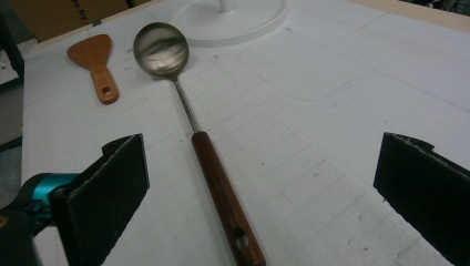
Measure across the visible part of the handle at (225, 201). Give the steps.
True size: about 1.6 cm
Endpoints: (215, 206), (235, 197)
Size in the image = sqrt((235 - 215)^2 + (206 - 197)^2) = 22 px
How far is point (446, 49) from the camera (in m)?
0.274
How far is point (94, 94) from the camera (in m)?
0.325
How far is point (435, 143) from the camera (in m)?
0.196
